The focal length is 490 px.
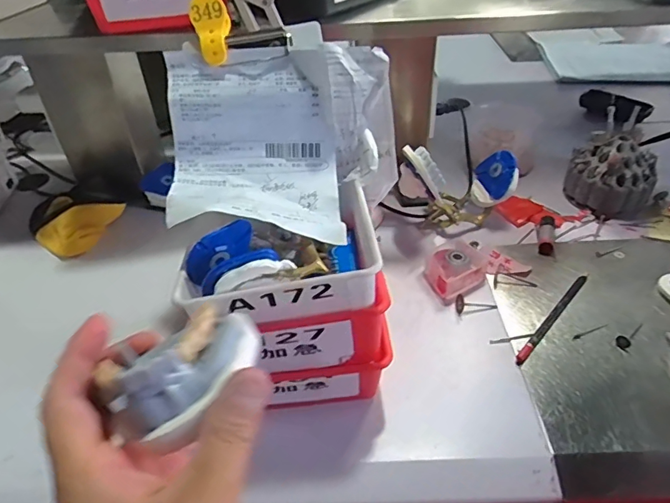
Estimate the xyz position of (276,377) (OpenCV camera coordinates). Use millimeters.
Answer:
(-48, 103, 399)

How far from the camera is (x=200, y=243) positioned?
36.5 centimetres

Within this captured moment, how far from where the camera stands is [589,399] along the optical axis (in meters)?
0.440

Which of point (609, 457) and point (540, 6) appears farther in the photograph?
point (540, 6)

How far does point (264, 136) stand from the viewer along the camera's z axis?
456 mm

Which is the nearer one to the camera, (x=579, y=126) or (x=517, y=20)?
(x=517, y=20)

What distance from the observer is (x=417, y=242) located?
2.036 ft

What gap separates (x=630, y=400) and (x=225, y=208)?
39.2 centimetres

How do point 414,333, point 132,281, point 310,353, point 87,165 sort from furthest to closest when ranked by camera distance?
1. point 87,165
2. point 132,281
3. point 414,333
4. point 310,353

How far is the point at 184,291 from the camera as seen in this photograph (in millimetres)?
365

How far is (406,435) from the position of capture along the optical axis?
422 millimetres

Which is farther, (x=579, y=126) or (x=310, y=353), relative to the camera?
(x=579, y=126)

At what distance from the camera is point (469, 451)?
411 millimetres

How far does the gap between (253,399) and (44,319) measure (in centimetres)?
45.0

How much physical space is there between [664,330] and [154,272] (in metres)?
0.547

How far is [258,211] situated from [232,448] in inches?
8.56

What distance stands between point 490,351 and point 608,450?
4.95 inches

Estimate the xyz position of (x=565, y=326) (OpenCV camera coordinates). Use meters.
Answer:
(0.236, 0.077, 0.501)

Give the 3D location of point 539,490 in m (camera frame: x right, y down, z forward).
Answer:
(0.164, 0.192, 0.392)

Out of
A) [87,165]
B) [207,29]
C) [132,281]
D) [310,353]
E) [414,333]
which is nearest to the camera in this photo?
[310,353]

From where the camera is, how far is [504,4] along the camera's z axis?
54.5 centimetres

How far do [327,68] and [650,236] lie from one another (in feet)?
1.485

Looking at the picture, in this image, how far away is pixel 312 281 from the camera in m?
0.346
